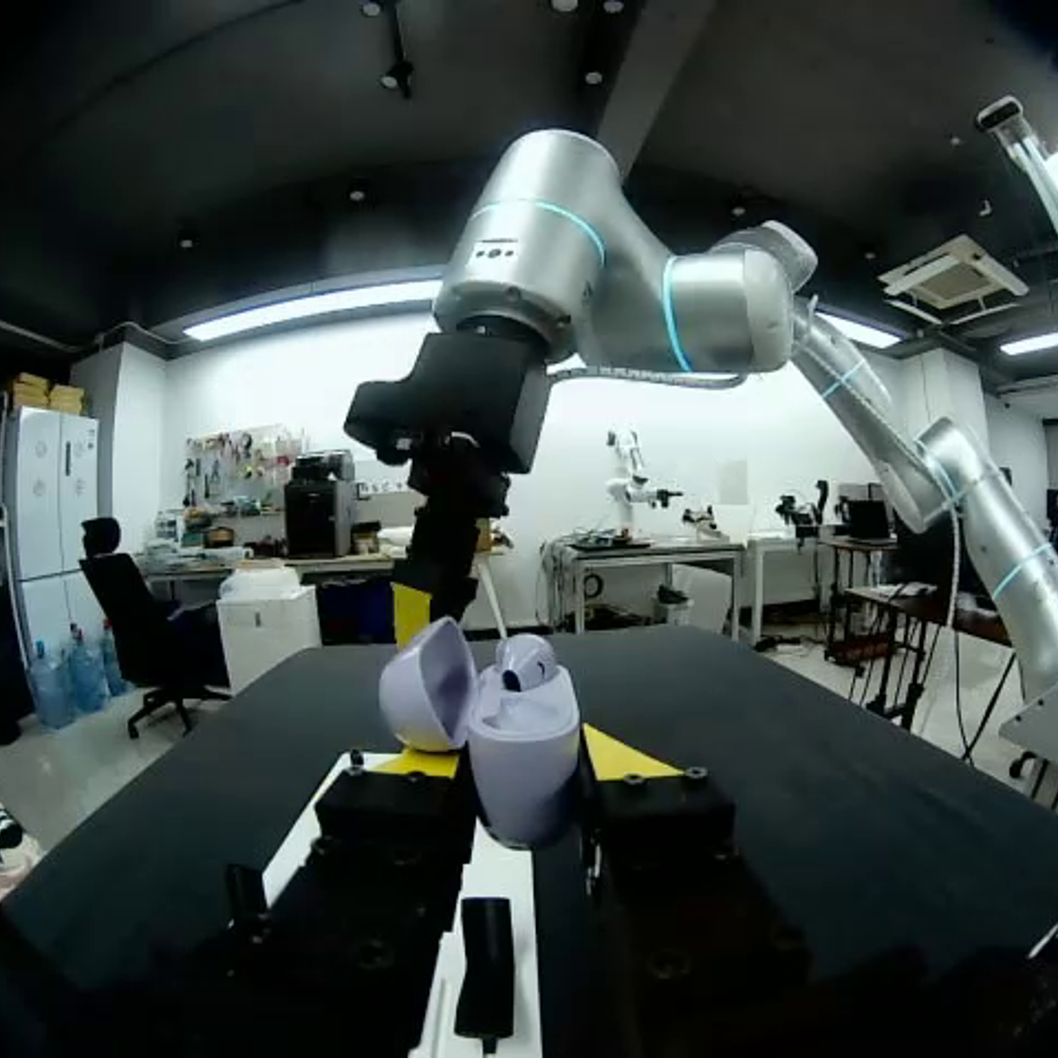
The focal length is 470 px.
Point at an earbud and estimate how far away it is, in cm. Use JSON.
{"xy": [527, 662], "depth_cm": 11.0}
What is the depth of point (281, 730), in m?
0.40
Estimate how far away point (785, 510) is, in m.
2.84
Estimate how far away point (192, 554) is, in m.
2.48
